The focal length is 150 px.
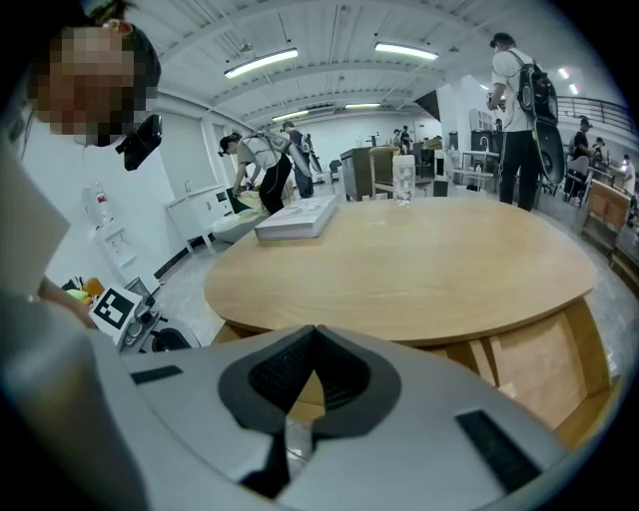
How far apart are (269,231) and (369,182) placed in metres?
1.661

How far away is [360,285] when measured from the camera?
187mm

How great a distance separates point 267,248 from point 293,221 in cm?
8.8

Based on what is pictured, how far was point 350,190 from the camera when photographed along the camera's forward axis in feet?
6.634

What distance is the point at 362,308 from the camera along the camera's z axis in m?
0.157

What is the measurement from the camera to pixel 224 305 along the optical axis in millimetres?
197

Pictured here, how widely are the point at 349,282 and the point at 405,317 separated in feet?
0.269

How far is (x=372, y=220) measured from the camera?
367 mm

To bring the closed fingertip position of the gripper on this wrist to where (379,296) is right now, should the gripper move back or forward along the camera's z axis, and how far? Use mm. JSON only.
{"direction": "forward", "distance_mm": 59}

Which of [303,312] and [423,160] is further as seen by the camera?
[423,160]

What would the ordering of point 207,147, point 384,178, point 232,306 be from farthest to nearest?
1. point 207,147
2. point 384,178
3. point 232,306

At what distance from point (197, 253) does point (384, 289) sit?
2399 millimetres

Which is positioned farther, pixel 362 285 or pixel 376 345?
pixel 362 285

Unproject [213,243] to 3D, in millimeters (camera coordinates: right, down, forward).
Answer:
(-1547, -116, 1988)

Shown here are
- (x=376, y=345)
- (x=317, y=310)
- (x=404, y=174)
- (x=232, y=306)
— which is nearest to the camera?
(x=376, y=345)

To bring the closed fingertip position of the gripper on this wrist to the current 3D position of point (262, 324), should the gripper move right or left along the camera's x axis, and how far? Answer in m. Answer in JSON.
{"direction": "left", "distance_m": 0.058}

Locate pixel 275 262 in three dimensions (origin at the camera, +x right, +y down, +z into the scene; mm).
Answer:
(-79, 23, 277)

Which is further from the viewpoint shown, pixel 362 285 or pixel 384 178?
pixel 384 178

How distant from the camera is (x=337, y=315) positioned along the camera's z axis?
0.512 feet

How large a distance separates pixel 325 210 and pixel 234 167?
4.672 metres

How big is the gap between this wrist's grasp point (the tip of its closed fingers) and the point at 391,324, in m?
0.088

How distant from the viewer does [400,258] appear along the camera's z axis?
21.5cm

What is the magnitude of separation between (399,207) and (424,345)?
41.1cm

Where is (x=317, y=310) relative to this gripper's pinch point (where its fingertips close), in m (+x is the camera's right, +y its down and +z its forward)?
(0.007, 0.016, 0.061)

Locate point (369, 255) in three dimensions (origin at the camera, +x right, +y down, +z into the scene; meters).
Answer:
(0.087, 0.007, 0.241)

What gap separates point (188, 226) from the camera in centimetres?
171.2

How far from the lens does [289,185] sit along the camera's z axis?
4146 mm
